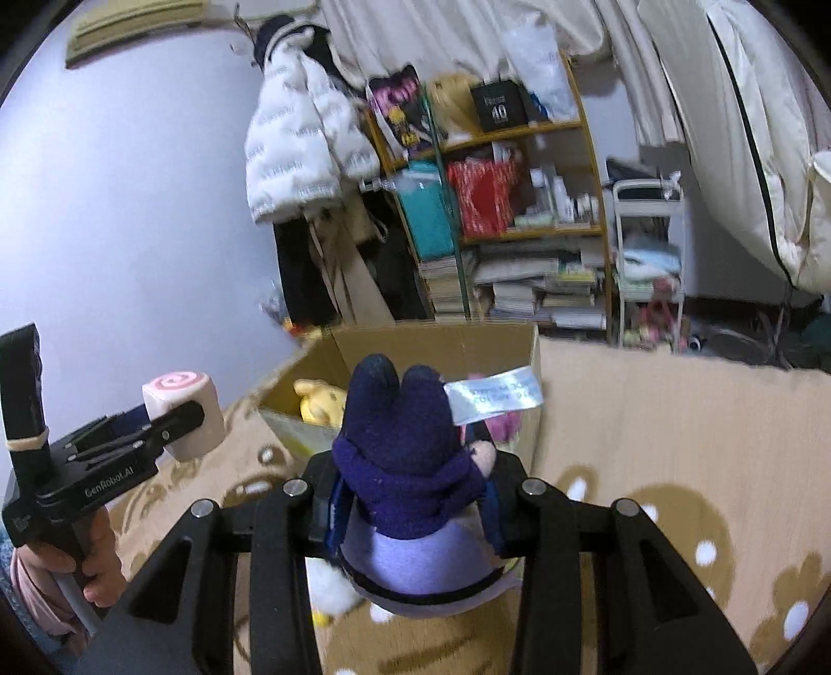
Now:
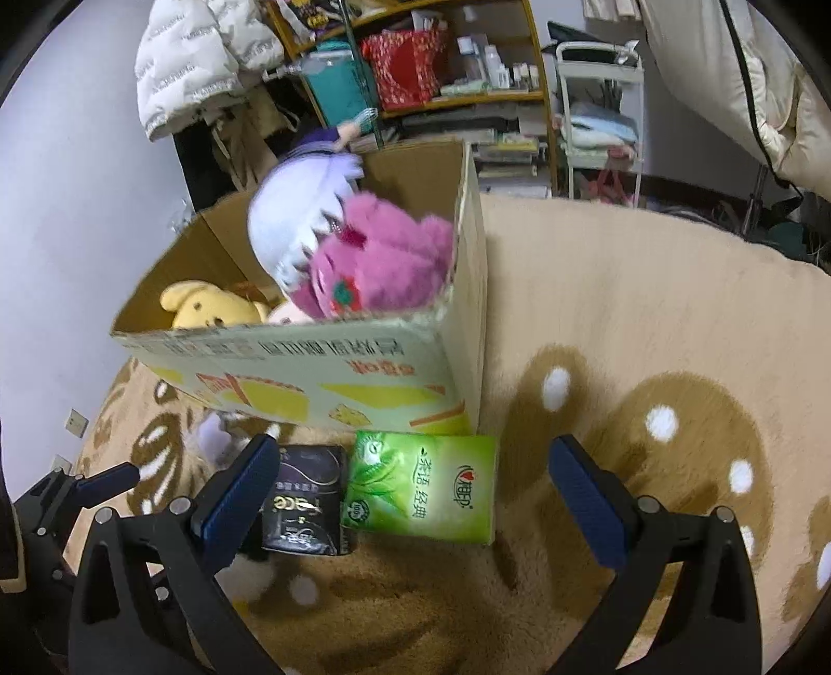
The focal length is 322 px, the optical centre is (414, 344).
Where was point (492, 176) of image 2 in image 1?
[555, 304]
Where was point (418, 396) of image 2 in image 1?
hidden
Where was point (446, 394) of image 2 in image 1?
hidden
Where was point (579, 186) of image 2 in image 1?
[630, 314]
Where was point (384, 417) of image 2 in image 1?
hidden
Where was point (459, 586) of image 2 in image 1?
[496, 610]
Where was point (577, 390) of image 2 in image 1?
[591, 493]
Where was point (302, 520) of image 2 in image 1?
hidden
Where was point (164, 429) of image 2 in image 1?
[268, 485]
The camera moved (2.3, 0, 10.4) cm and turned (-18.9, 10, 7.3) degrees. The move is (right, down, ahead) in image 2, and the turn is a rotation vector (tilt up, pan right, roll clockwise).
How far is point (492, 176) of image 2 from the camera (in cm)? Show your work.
Same point in image 1: (555, 304)
Lens distortion: too large to triangulate
Depth: about 85.7 cm
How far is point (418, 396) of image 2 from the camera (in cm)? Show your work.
Same point in image 1: hidden, so can't triangulate
Depth: about 12.5 cm
